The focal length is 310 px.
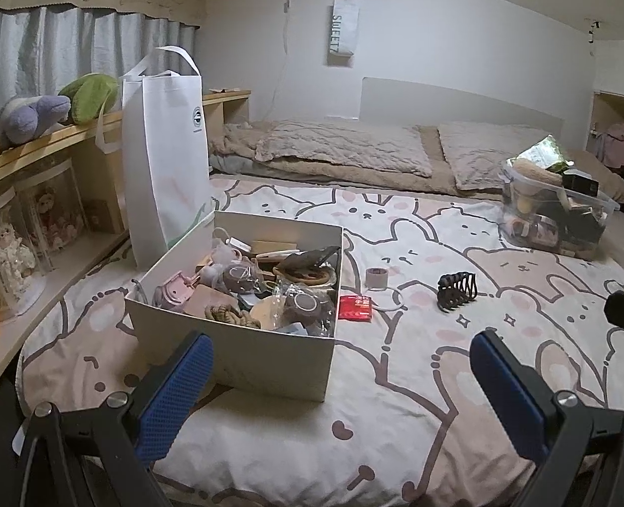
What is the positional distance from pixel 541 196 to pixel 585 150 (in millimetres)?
1234

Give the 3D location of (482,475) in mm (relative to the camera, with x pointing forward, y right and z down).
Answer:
(246, 189, 261)

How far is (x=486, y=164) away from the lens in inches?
41.00

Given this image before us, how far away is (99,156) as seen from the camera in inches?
21.70

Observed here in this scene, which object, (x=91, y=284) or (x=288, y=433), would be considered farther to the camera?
(x=91, y=284)

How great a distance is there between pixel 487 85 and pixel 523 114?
0.857 ft

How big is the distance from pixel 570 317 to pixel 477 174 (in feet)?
2.441

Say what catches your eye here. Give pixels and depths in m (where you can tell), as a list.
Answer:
- white ring (387, 300)
- white cardboard box (237, 356): 0.337 m
- red packet (355, 306): 0.535 m
- white tote bag (164, 163): 0.512 m
- wooden shelf (17, 163)

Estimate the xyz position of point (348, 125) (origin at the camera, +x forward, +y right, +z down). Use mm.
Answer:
(1228, 147, -543)

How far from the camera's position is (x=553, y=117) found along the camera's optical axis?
1.192 meters

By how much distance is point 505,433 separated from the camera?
286 mm

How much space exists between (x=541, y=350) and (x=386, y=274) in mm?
334

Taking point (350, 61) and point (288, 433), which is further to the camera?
point (350, 61)

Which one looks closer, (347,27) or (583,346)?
(583,346)

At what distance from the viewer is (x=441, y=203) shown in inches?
38.18

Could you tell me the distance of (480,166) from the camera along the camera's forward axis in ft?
3.438

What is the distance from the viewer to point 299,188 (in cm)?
100.9

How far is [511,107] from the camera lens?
4.026 ft
